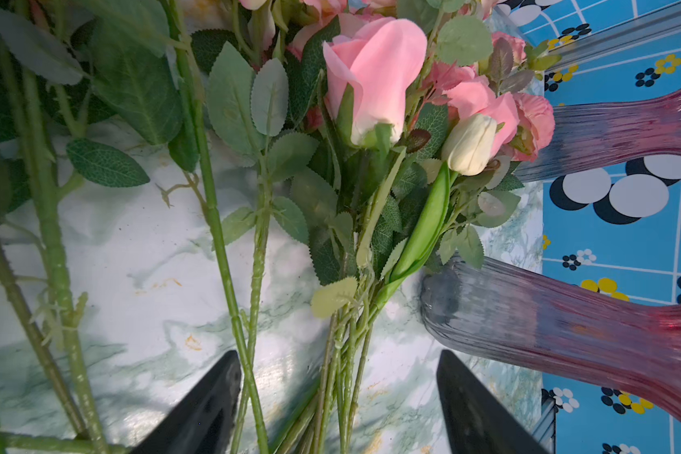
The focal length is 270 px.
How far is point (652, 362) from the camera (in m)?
0.204
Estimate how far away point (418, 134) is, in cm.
18.7
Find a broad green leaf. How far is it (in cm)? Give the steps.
Location: (102, 162)
Edge pixels: (101, 184), (113, 147)
Size in pixels = √((113 − 101)² + (184 − 147)²) = 39 px
True size ≈ 1.8 cm
Distance = focal length × true size ÷ size in pixels = 270 × 1.8 ÷ 39 = 12.5 cm
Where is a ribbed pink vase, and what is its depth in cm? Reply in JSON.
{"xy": [503, 313], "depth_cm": 27.9}
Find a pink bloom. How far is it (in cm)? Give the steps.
Location: (376, 61)
Edge pixels: (328, 82), (414, 78)
Size in pixels = √((414 − 328)² + (82 − 78)²) = 86 px
True size ≈ 4.7 cm
Distance = focal length × true size ÷ size in pixels = 270 × 4.7 ÷ 86 = 14.8 cm
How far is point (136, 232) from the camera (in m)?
0.156
